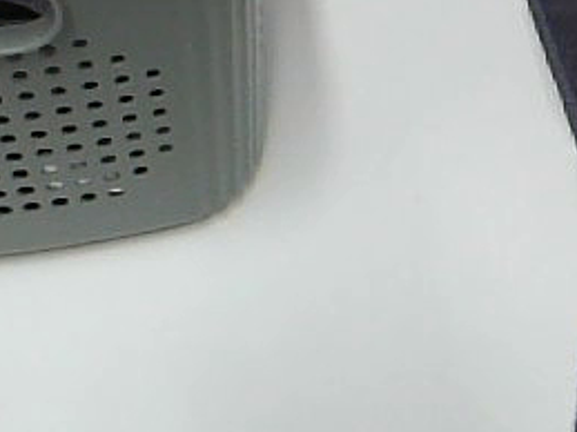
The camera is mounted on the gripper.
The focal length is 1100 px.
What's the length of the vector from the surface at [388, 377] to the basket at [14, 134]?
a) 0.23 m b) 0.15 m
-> b
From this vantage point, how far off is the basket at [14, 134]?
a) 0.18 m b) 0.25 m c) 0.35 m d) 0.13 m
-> c
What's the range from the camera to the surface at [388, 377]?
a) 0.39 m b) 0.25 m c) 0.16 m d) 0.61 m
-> a
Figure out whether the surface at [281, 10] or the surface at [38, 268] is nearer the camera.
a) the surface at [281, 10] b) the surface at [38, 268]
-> b
